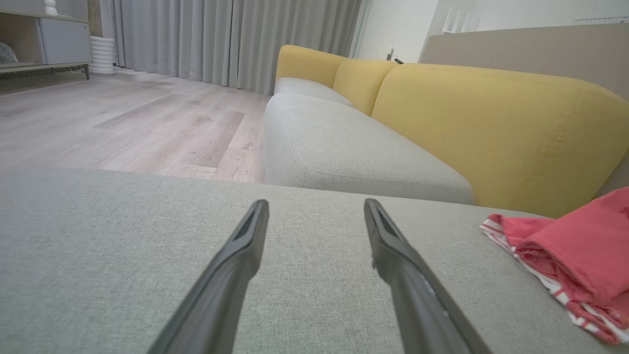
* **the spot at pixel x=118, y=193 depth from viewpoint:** 0.270 metres
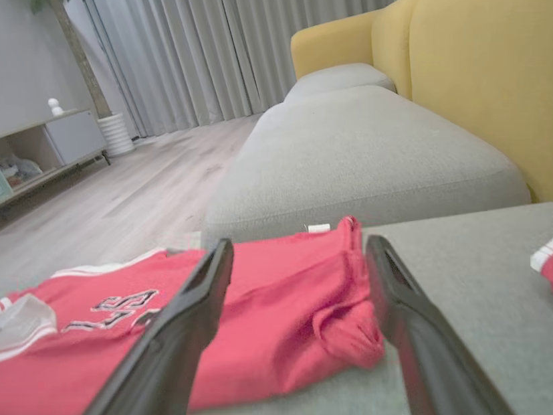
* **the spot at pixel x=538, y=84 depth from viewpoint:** 0.472 metres
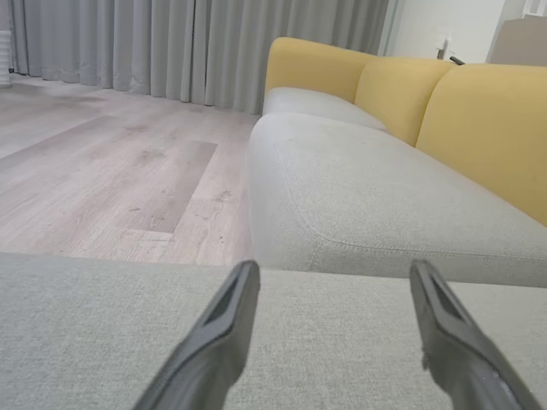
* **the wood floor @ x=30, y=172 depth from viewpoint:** 1.504 metres
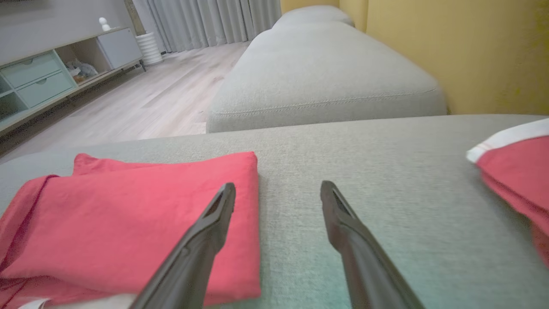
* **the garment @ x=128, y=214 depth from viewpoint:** 0.149 metres
